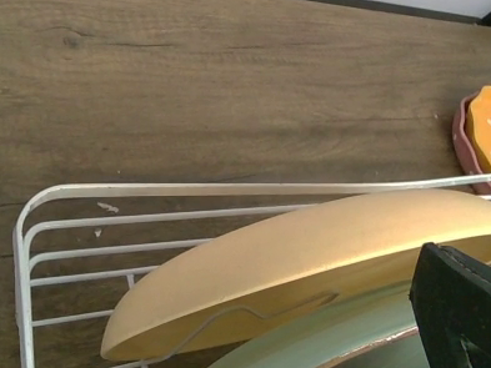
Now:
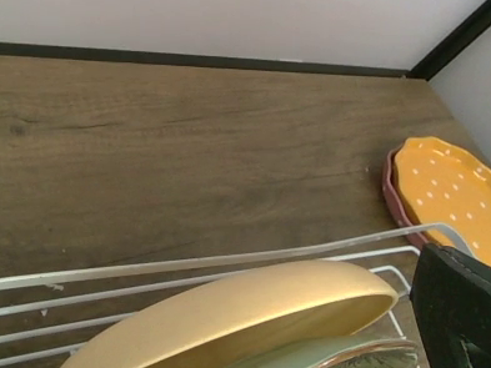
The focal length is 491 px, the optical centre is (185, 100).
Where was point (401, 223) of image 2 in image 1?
[473, 175]
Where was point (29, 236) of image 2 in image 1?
[82, 153]
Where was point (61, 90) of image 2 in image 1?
[117, 5]
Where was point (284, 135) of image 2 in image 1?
[350, 72]
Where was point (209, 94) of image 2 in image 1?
[272, 22]
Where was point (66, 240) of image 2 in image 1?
[122, 160]
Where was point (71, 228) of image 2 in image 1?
[127, 149]
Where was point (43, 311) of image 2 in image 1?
[97, 231]
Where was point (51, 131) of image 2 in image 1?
[106, 47]
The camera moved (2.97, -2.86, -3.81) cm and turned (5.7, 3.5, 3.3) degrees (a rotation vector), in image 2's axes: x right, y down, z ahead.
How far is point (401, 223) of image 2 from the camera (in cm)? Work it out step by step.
Same point in image 1: (473, 175)
Lens distortion: small
Corrected for the turn = (473, 175) rotated by (-5.7, -3.5, -3.3) degrees = (444, 207)
Disparity in x = 444 - 401 = 43 px
Pixels from centre = 444 - 185 = 259 px
Depth = (focal length * move right - pixels from centre * move ahead) / disparity = (491 * 2.97 - 259 * (-3.81)) / 43 = (1458.27 - (-986.79)) / 43 = 2445.06 / 43 = 56.9 cm
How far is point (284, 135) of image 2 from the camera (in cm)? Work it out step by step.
Same point in image 1: (350, 72)
Lens distortion: small
Corrected for the turn = (350, 72) rotated by (-5.7, -3.5, -3.3) degrees = (317, 113)
Disparity in x = 317 - 284 = 33 px
Pixels from centre = 317 - 185 = 132 px
Depth = (focal length * move right - pixels from centre * move ahead) / disparity = (491 * 2.97 - 132 * (-3.81)) / 33 = (1458.27 - (-502.92)) / 33 = 1961.19 / 33 = 59.4 cm
